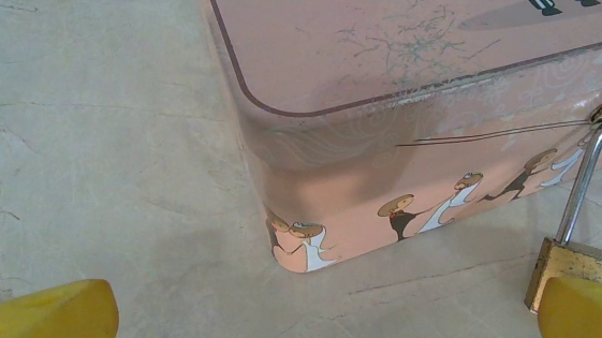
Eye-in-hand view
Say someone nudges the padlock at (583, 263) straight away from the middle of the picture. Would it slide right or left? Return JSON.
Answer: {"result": "right"}
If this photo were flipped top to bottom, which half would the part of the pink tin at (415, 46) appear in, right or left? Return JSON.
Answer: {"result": "right"}
